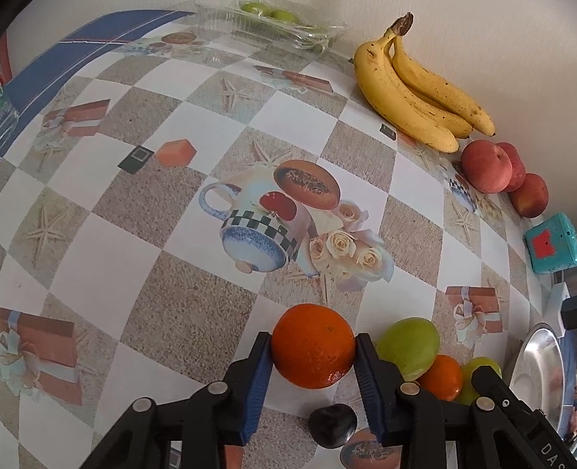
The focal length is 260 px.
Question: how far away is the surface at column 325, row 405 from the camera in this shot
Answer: 13.1 cm

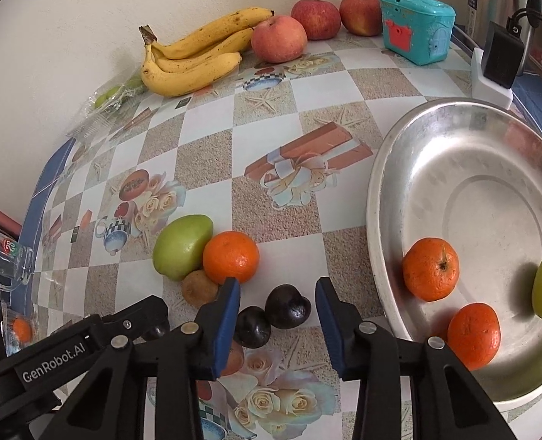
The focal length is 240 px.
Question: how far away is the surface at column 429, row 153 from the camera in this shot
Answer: 15.0 cm

